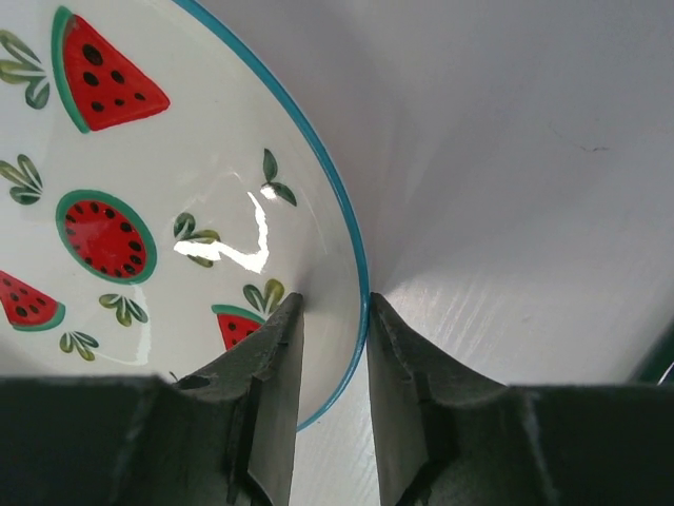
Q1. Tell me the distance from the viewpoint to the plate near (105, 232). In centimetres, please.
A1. 15.2 centimetres

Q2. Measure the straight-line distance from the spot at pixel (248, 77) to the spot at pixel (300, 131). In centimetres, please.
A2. 2.0 centimetres

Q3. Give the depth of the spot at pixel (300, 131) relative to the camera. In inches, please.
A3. 4.6 inches

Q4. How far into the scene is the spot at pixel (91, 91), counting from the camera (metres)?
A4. 0.121 metres

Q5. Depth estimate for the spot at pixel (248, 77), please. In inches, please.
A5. 4.4 inches

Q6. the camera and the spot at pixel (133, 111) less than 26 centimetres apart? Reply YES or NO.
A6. YES

